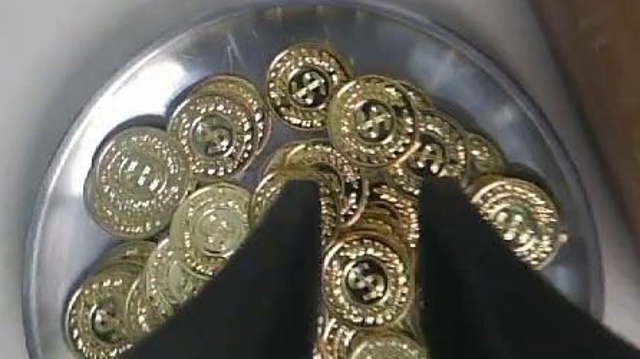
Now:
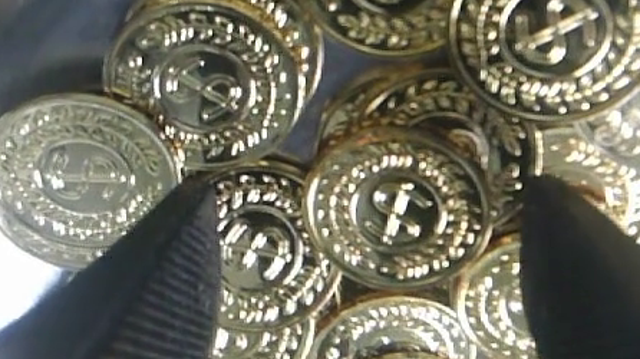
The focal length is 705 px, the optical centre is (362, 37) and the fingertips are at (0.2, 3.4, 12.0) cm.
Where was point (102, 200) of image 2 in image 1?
[149, 190]
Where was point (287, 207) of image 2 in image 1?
[240, 209]
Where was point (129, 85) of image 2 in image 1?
[178, 129]
